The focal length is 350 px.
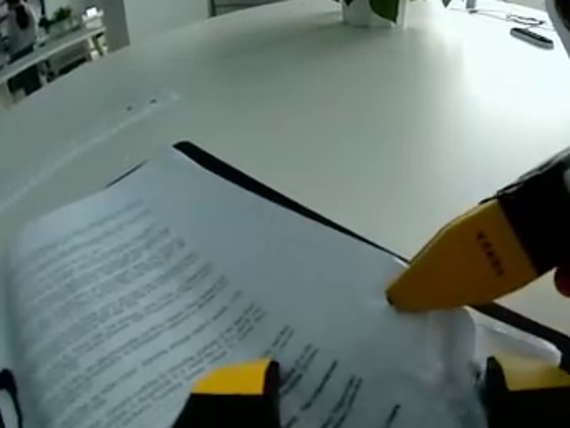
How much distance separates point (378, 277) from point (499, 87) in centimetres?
32.3

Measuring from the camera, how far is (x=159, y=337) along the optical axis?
144 mm

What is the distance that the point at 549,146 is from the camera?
0.23 metres

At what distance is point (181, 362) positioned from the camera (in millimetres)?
133

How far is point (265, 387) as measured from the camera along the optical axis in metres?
0.09

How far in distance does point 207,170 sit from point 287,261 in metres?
0.12

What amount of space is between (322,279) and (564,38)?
0.15 m

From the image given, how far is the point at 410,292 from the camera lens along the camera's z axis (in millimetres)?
105

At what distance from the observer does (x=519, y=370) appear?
0.08m

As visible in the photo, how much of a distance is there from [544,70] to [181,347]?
556 millimetres

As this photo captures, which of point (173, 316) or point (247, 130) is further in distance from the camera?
point (247, 130)

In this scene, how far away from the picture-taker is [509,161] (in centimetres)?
21.8

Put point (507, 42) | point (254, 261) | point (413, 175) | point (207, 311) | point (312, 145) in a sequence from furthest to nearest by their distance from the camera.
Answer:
point (507, 42) > point (312, 145) > point (413, 175) > point (254, 261) > point (207, 311)

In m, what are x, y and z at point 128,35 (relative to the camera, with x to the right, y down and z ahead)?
(-1.260, -1.258, 2.189)

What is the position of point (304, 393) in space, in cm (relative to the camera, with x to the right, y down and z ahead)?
(0.3, 6.5, 11.6)

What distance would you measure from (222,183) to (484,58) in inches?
16.89

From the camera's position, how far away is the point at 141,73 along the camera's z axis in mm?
528

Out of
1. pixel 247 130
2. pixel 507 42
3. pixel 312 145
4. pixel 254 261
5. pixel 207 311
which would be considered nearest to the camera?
pixel 207 311

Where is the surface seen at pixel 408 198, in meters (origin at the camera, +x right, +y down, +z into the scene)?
(0.075, -0.010, 0.203)

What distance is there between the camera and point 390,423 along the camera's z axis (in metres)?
0.10

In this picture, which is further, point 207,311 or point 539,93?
point 539,93

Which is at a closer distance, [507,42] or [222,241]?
[222,241]

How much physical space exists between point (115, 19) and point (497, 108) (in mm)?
2846
